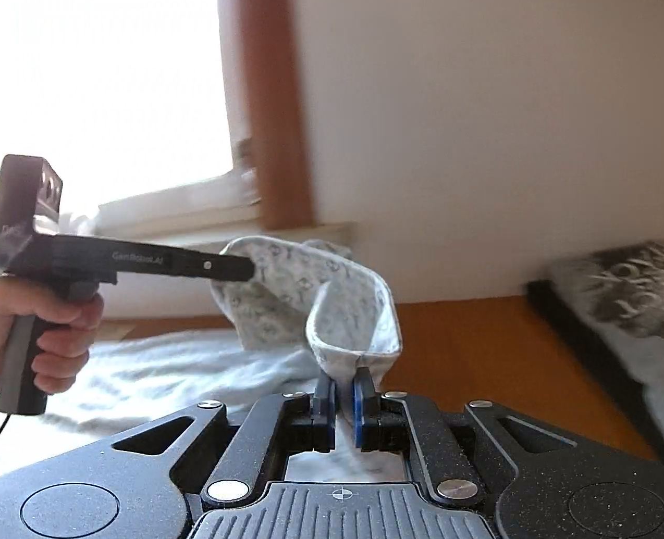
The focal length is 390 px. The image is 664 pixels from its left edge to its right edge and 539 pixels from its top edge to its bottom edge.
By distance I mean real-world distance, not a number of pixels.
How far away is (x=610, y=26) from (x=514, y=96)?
20.9cm

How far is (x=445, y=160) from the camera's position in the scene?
447mm

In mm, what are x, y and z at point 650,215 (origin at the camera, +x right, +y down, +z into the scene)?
(467, -86, 425)

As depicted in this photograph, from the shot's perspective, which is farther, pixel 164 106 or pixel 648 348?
pixel 164 106

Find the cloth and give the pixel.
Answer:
(336,290)

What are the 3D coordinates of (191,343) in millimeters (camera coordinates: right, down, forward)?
(-157, 82, 407)

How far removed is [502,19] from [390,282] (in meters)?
0.38

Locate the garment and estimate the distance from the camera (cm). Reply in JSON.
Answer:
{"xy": [154, 374], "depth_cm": 35.9}

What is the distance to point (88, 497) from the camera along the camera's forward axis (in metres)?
0.05

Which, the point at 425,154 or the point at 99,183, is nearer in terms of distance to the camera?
the point at 425,154

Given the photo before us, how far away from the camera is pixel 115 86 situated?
0.56 metres

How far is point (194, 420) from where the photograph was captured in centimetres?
7.8

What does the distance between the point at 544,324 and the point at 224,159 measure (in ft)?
1.69

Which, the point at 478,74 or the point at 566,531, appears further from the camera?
the point at 478,74

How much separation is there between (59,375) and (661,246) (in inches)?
26.75

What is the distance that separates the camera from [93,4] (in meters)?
0.50

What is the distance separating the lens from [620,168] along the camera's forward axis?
41.5 centimetres

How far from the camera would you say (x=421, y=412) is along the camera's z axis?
0.279 ft

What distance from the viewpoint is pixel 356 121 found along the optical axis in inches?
17.50

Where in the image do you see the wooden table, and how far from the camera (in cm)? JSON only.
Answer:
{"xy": [466, 342], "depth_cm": 39.1}
